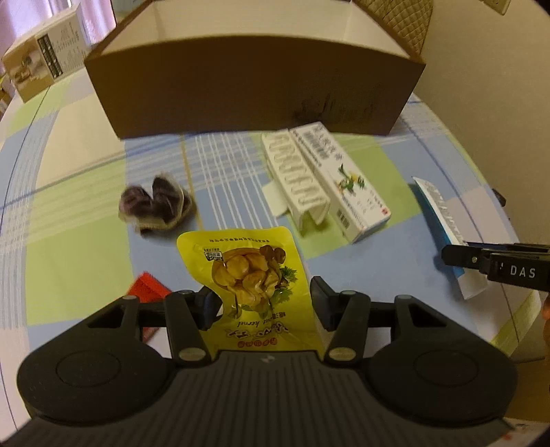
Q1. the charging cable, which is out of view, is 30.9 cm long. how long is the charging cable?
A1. the charging cable is 30.9 cm long.

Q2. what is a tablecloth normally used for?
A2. it's used to cover and protect a table.

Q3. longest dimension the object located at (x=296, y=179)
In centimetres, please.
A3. 8.9 cm

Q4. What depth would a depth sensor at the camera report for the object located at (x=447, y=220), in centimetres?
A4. 21.1 cm

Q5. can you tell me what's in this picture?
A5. a black gripper is over a striped tablecloth with a yellow pouch, a couple of pale cartons, a crumpled brown item, a small red item and a big brown box on it.

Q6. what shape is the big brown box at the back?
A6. it's rectangular.

